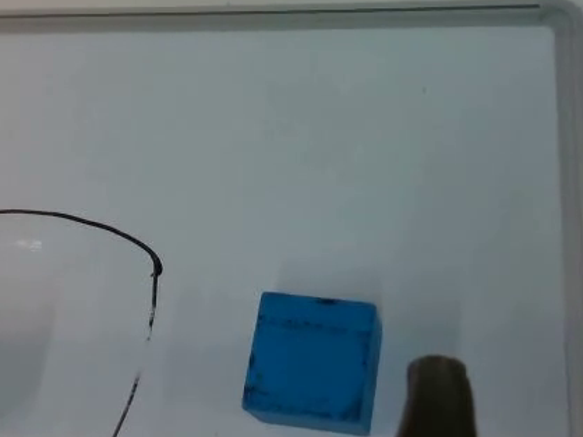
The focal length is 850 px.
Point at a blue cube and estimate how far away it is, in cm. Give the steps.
Pixel: (310, 362)
Edges: (304, 426), (320, 298)
Size in the image = sqrt((320 - 304)^2 + (426 - 298)^2) = 129 px
Physical size: about 5.3 cm
Depth = focal length * physical size / size in the image = 850 * 5.3 / 129 = 34.9 cm
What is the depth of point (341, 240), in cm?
42.7
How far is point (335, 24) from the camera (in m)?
0.48
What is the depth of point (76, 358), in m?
0.42
